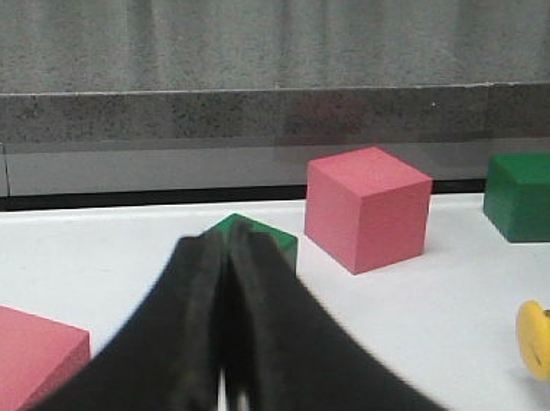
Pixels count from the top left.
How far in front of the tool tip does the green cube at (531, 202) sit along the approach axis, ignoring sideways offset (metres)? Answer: 0.341 metres
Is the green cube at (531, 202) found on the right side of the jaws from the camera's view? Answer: Yes
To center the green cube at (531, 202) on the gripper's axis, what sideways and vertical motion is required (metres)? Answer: 0.218 metres to the right and 0.154 metres down
